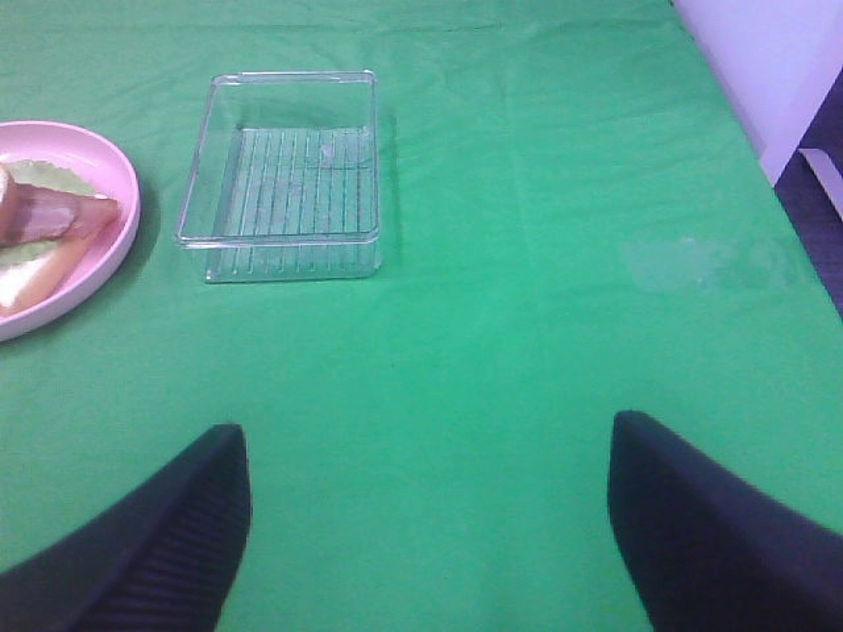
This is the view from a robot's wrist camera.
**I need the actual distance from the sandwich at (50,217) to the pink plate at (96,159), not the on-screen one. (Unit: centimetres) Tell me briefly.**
~8.1 cm

